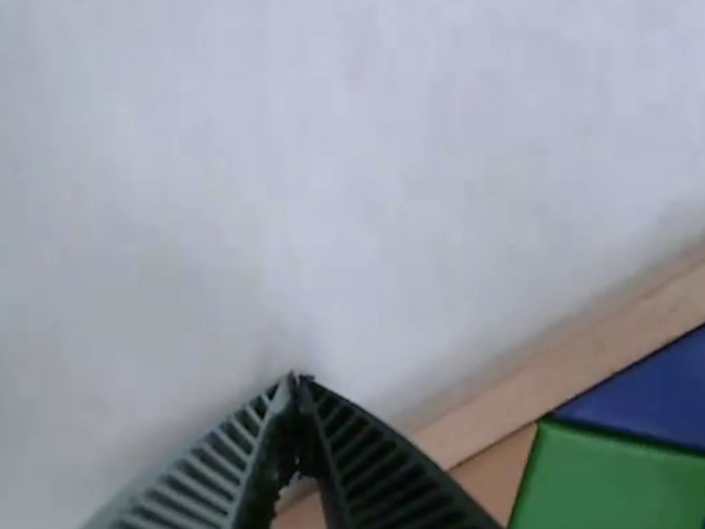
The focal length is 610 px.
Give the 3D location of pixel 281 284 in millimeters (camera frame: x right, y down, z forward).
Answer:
(-13, 4, 112)

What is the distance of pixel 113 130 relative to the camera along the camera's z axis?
0.106 m

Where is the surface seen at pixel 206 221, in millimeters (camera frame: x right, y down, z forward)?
(-26, -8, 109)

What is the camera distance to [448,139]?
0.352ft

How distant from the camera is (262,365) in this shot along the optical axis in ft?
0.375

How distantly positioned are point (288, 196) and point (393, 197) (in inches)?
0.74

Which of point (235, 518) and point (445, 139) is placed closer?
point (235, 518)

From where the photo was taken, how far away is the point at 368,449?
0.100 m

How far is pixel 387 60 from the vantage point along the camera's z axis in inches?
4.12

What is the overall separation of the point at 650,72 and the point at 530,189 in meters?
0.027

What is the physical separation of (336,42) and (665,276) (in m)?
0.071

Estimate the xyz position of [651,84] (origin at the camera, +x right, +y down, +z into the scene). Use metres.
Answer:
(0.050, -0.030, 0.106)

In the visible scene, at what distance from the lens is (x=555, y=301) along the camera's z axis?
0.113 metres

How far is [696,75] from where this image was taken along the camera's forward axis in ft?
0.349

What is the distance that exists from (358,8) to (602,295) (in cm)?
6.6

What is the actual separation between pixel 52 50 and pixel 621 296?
0.108 m

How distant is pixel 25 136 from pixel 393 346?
75 mm

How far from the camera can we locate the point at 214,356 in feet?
0.374

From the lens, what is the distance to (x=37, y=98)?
10.5 centimetres

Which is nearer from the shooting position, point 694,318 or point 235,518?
point 235,518
